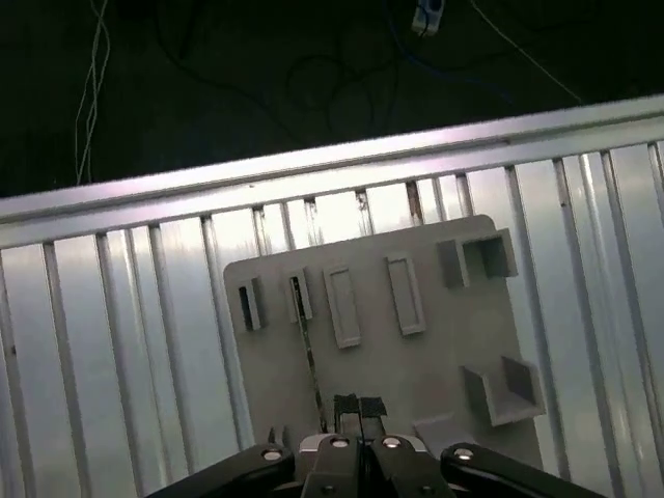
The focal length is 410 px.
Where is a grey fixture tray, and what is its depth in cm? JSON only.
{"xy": [409, 310], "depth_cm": 29.7}
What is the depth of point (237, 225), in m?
0.312
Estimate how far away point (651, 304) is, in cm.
32.2
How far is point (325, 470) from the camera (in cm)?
9.9
